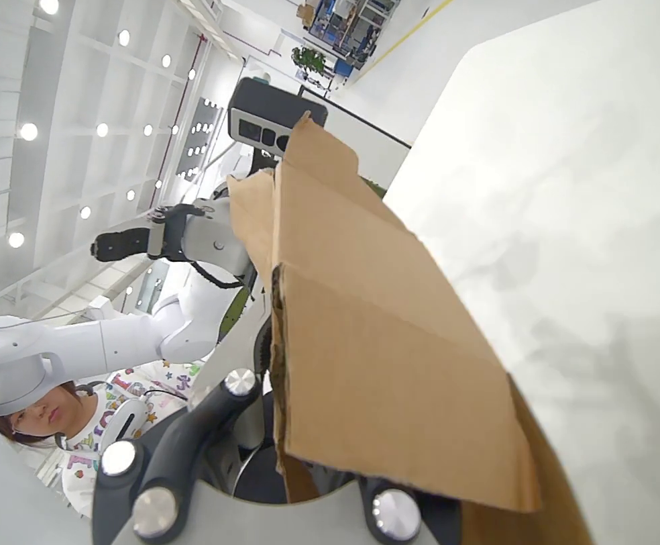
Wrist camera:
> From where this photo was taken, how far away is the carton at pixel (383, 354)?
7.7 centimetres
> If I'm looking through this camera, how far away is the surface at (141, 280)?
550.2 centimetres
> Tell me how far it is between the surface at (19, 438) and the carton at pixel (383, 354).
98.5 centimetres
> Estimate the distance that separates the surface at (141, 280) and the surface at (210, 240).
624.1 centimetres
